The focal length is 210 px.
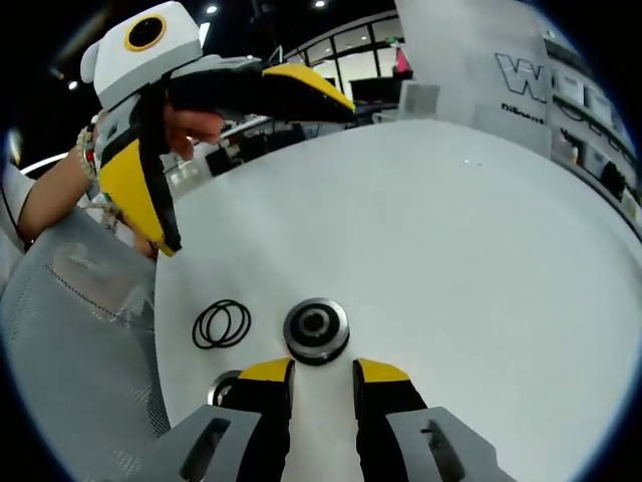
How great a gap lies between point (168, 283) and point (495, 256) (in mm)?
368

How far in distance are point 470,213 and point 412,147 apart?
0.300 m

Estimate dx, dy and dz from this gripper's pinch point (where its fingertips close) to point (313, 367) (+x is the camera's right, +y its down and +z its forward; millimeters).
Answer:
(-11, 12, -1)

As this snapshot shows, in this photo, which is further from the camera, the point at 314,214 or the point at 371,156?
the point at 371,156

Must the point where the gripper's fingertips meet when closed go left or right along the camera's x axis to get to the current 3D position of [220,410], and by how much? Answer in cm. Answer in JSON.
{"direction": "left", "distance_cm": 4.0}

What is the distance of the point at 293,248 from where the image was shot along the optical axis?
0.217m

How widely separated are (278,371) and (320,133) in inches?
88.30

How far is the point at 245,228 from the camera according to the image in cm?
26.4

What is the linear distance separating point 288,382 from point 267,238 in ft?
0.589

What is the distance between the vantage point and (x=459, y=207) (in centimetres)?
22.6

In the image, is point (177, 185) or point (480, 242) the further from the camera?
point (177, 185)

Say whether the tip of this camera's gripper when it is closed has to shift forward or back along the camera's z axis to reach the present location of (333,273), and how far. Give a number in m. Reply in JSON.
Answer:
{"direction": "forward", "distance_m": 0.057}

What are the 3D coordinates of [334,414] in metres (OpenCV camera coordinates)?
(0.006, 0.094, 0.099)

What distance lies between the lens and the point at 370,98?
7.983 feet

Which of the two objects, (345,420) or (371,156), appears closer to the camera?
(345,420)

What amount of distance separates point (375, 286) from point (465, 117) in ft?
5.995

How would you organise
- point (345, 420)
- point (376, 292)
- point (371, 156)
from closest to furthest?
point (345, 420)
point (376, 292)
point (371, 156)

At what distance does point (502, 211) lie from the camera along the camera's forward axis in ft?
0.680

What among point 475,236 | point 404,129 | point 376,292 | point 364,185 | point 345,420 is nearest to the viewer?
point 345,420

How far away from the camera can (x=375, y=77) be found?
85.93 inches

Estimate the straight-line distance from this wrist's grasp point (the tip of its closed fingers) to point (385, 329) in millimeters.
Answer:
41

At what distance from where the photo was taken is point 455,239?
0.186 m

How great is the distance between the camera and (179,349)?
0.143m

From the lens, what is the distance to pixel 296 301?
166mm

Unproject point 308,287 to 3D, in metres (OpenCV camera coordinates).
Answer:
(-0.013, 0.027, 0.176)

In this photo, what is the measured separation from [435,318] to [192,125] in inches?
8.58

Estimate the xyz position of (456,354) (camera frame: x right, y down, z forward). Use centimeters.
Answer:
(8.8, 6.7, 10.9)
